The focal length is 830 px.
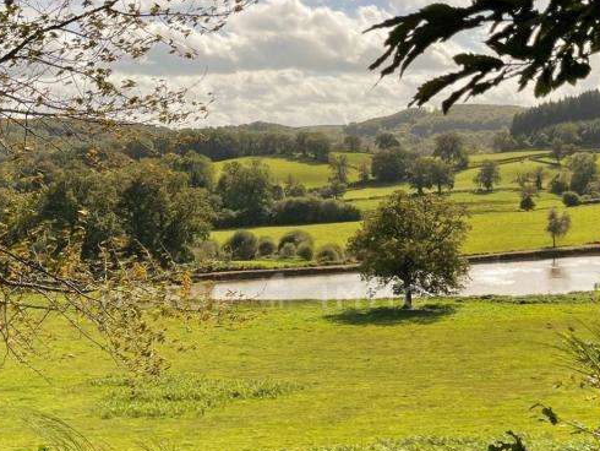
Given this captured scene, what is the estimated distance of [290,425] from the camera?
26.9 meters

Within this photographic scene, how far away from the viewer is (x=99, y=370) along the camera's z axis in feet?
128

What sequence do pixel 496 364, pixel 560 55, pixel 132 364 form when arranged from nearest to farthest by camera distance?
pixel 560 55 < pixel 132 364 < pixel 496 364

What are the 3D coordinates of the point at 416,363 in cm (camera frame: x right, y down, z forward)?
(557, 663, 3944)

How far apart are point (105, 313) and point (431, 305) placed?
49578mm

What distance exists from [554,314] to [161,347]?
44.4 m

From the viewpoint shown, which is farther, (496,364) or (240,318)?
(496,364)

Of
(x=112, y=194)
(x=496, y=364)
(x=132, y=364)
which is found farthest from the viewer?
(x=496, y=364)

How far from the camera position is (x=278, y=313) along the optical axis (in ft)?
182

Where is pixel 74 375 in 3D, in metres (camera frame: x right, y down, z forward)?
(-10.46, 6.96, 37.43)

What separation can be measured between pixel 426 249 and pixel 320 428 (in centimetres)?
3103

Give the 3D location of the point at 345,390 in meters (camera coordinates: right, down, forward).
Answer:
(1.88, 6.81, 33.74)

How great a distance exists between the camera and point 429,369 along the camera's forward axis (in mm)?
37665

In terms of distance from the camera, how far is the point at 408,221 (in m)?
57.4

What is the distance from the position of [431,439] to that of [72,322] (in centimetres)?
1363

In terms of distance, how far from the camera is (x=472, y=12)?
1.89 meters

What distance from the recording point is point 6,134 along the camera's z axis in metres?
8.17

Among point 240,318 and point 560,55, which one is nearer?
point 560,55

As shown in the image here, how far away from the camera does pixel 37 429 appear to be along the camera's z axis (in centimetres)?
434

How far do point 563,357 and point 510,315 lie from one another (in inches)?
1872

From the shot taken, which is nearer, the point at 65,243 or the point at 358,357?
the point at 65,243

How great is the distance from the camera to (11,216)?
27.2 feet

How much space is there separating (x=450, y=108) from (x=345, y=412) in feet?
92.2
